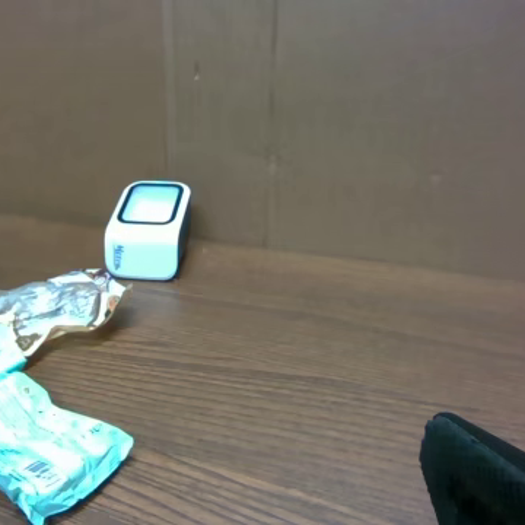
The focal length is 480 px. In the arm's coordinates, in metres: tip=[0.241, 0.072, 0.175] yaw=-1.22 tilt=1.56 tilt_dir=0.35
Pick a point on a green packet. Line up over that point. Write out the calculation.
Green packet: at (48, 451)
Spot straight below the gripper: below the image
Offset right in the image: about -0.098 m
Offset up in the image: about 0.145 m
Image right, in the arm's axes = (cos(yaw), sin(yaw)) = (cos(-1.22), sin(-1.22)) = (0.344, -0.939)
Image up, in the arm's axes = (-sin(yaw), cos(yaw)) = (0.939, 0.344)
Move = offset right * image right + offset up * image up = -0.098 * (0.344, -0.939) + 0.145 * (0.939, 0.344) = (0.102, 0.142) m
New position = tip + move = (0.241, 0.072) + (0.102, 0.142) = (0.343, 0.214) m
Distance to move = sqrt(0.102^2 + 0.142^2) = 0.175 m
Lined up before moving (within 0.02 m)? 0.175 >= 0.02, so no
